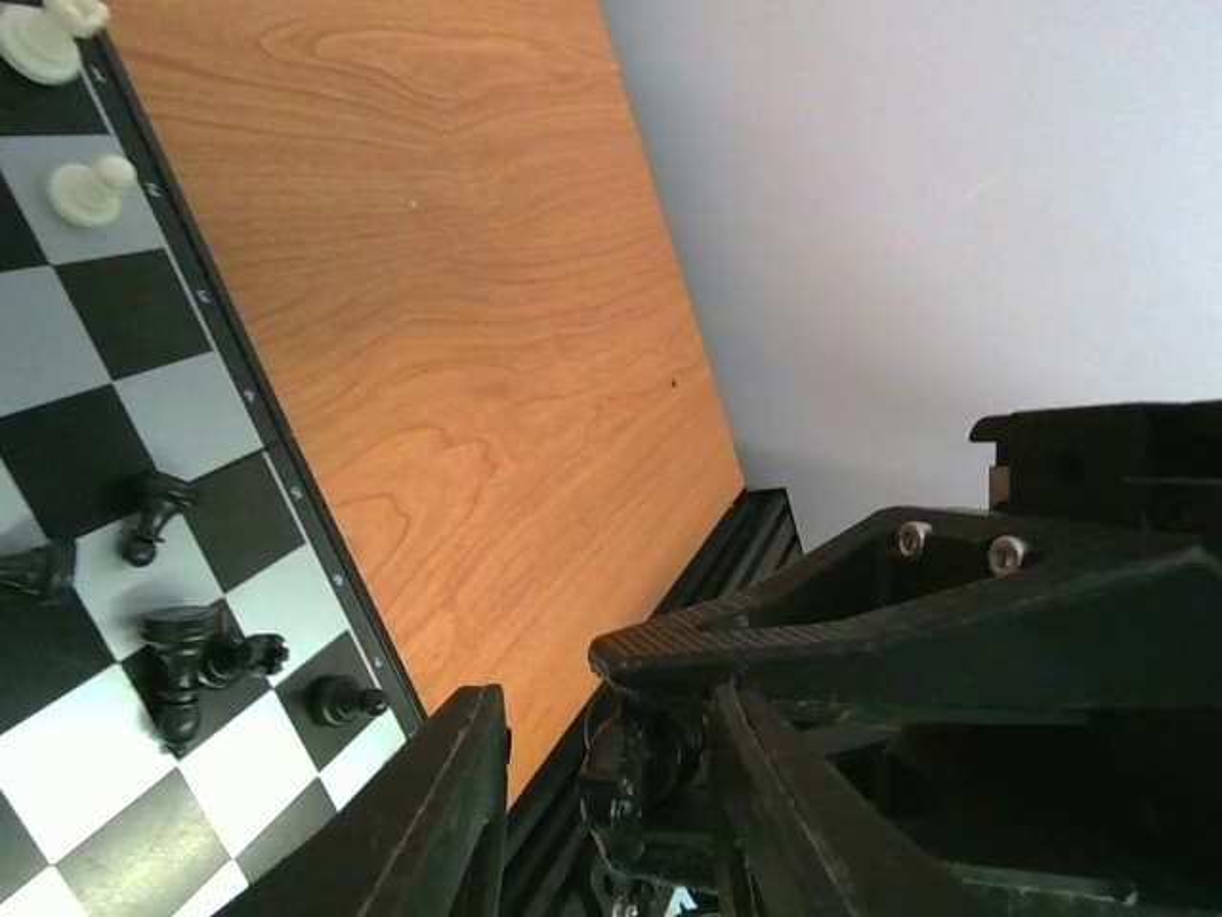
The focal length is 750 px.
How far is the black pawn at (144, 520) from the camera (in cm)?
18.4
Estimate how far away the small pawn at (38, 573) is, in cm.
17.0
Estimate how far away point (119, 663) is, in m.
0.18
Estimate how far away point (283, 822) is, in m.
0.21
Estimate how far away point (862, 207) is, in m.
0.56
